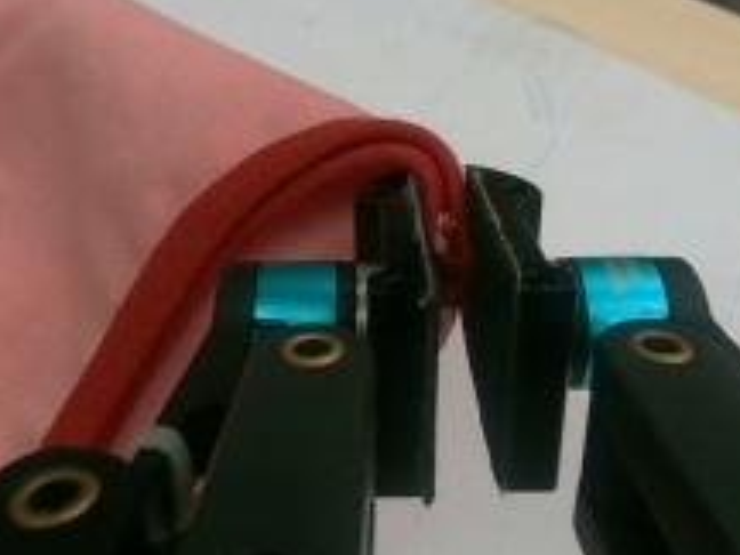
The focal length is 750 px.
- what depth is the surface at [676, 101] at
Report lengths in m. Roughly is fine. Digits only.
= 0.26
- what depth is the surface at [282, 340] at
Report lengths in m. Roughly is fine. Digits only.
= 0.07
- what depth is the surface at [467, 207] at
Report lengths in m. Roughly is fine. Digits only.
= 0.11
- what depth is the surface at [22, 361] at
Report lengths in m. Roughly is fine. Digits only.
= 0.17
